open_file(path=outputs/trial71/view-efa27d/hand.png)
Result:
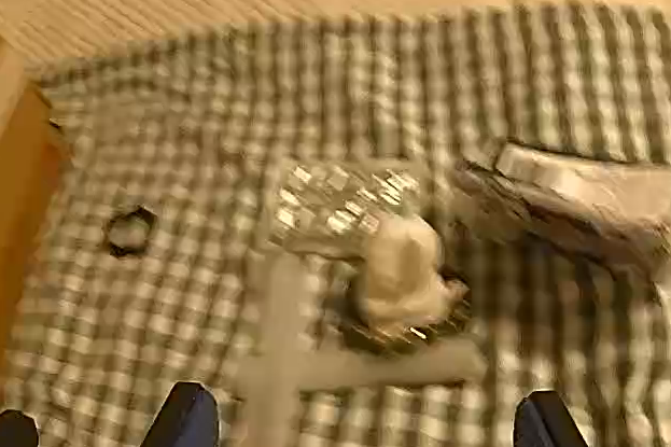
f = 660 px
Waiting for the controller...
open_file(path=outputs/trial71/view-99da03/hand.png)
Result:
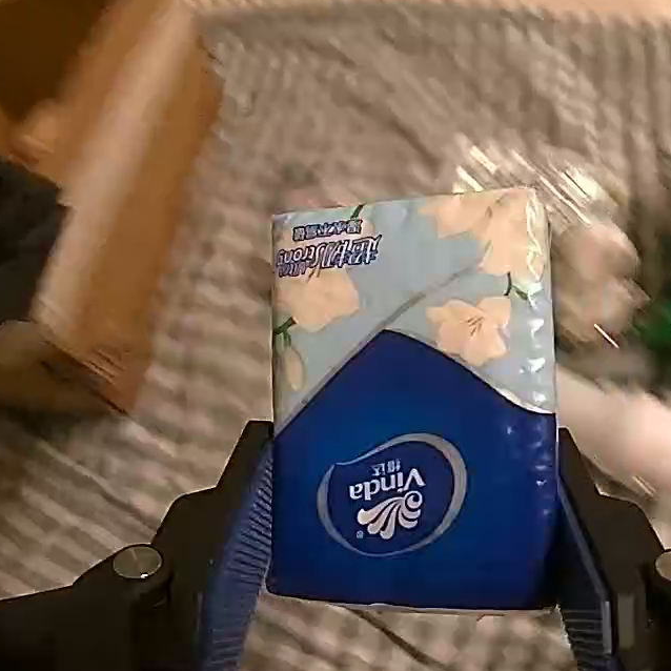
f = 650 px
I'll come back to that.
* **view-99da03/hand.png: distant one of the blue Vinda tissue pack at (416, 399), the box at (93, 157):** box
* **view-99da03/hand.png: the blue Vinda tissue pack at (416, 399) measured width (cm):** 4.8
